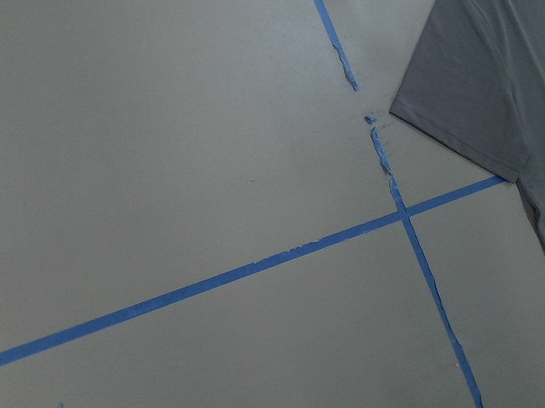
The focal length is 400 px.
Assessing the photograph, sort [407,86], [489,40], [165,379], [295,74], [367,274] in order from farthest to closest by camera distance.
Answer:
[489,40] → [407,86] → [295,74] → [367,274] → [165,379]

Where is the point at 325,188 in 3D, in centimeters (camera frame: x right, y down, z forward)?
(5.4, -1.8, 40.4)

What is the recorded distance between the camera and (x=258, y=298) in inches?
14.40

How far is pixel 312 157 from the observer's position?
408 mm

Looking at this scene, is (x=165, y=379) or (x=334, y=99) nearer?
(x=165, y=379)

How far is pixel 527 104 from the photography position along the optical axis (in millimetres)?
489

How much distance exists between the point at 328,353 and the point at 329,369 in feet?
0.05

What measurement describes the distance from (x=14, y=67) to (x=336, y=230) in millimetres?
337

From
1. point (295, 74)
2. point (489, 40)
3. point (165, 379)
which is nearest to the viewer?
point (165, 379)

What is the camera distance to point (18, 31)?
1.195ft

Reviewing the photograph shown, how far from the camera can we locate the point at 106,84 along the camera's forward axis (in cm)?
37.3

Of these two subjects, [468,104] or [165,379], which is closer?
[165,379]

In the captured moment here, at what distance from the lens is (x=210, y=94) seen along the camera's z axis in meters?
0.40

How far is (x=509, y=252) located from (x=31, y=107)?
0.51 metres

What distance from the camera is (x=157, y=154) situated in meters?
0.37

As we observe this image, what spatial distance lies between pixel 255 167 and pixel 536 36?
1.406ft

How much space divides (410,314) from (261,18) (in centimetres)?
34.8

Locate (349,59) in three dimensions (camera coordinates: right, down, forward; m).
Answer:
(0.086, -0.164, 0.444)

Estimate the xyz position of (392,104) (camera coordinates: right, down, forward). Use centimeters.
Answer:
(13.4, -11.3, 44.3)

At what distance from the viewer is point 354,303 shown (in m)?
0.39

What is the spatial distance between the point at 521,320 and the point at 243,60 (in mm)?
407

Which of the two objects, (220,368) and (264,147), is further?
(264,147)

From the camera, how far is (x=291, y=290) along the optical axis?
14.74 inches
